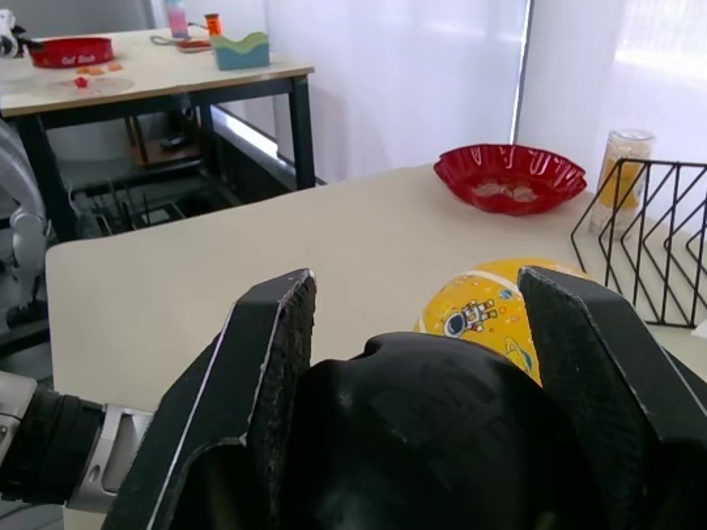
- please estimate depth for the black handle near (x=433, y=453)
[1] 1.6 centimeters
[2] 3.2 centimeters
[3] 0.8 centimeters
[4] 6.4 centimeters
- 4
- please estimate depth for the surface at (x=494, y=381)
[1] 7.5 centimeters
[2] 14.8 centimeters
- 1
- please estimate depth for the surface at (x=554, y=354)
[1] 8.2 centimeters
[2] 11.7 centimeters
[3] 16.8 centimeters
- 1
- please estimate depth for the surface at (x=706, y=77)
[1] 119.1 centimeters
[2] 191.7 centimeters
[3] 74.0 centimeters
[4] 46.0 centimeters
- 3
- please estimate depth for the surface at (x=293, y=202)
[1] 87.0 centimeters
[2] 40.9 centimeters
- 1
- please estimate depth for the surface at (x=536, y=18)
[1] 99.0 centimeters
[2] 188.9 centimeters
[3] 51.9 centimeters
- 1
